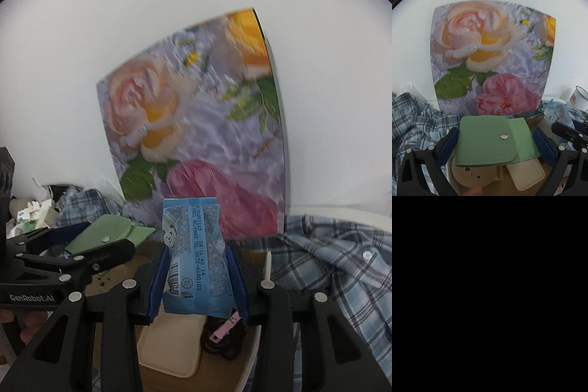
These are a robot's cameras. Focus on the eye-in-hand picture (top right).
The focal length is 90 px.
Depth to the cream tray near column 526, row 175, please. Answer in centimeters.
It's roughly 13.2 cm from the lens.
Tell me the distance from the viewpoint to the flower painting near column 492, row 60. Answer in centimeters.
Close to 18.5 cm.
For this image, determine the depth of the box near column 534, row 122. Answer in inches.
Its depth is about 8.5 in.
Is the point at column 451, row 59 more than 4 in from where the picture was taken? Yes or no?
yes
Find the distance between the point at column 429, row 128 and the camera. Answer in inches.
7.1 in or so.
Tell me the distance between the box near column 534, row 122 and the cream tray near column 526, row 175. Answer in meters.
That's roughly 0.136 m.
